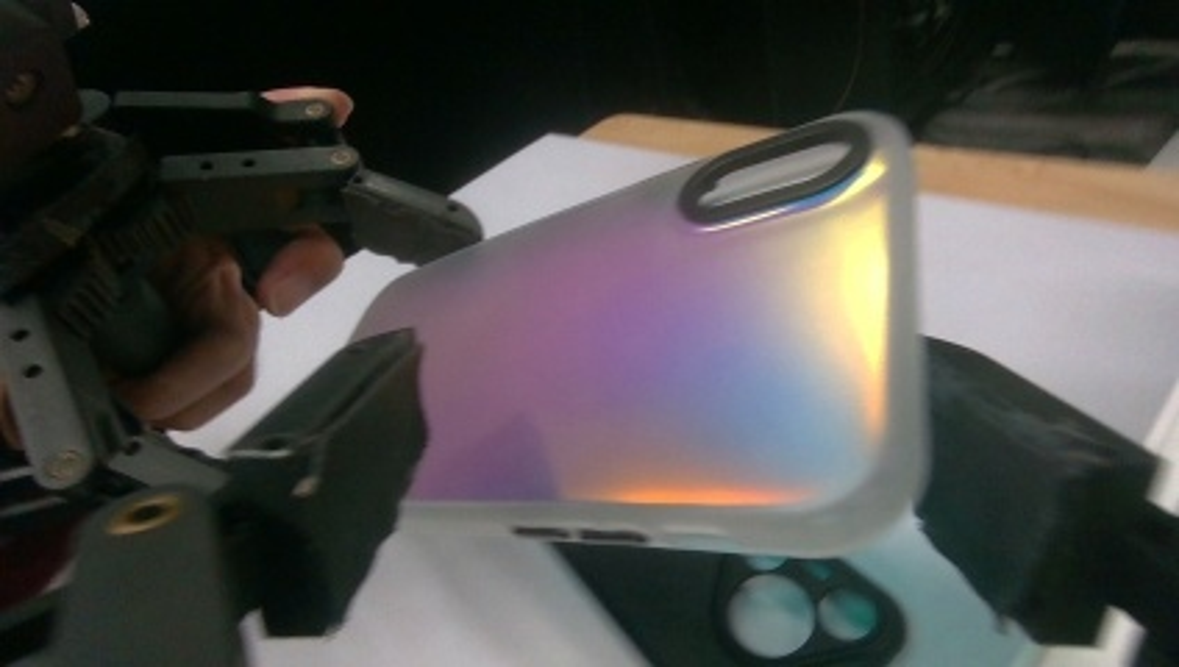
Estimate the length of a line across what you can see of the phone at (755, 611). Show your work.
Actual size ≈ 10.6 cm
Edges: (601, 602), (904, 621)
Size in pixels = √((904 − 601)² + (621 − 602)²) = 304 px
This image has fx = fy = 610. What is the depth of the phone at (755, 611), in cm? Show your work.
Distance from the camera = focal length × actual size / size in pixels = 610 × 10.6 / 304 = 21.3 cm
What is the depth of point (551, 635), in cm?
24.0
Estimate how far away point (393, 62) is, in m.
1.101
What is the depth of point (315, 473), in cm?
6.6
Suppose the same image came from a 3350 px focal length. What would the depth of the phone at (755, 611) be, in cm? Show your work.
Distance from the camera = focal length × actual size / size in pixels = 3350 × 10.6 / 304 = 116.8 cm
